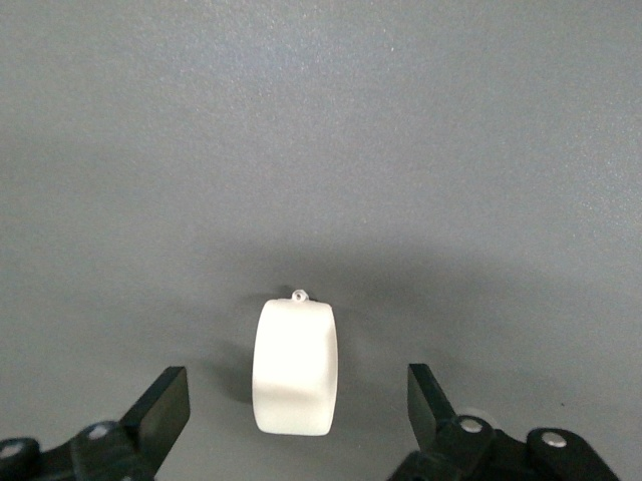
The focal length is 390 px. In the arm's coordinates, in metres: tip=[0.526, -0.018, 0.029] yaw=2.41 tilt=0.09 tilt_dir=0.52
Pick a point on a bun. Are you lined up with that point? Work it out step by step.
Bun: at (294, 366)
Spot straight below the gripper: (300, 388)
Offset right in the image ≈ -0.002 m
Offset up in the image ≈ 0.010 m
Image right, in the arm's axes = (cos(yaw), sin(yaw)) = (cos(2.41), sin(2.41)) = (-0.744, 0.668)
Image up, in the arm's axes = (-sin(yaw), cos(yaw)) = (-0.668, -0.744)
Move = offset right · image right + offset up · image up = -0.002 · (-0.744, 0.668) + 0.010 · (-0.668, -0.744) = (-0.005, -0.009) m
Goal = tip + move = (0.526, -0.018) + (-0.005, -0.009) = (0.521, -0.027) m
Distance to move = √((-0.005)² + (-0.009)²) = 0.010 m
Lined up (within 0.02 m)? 0.010 < 0.02, so yes
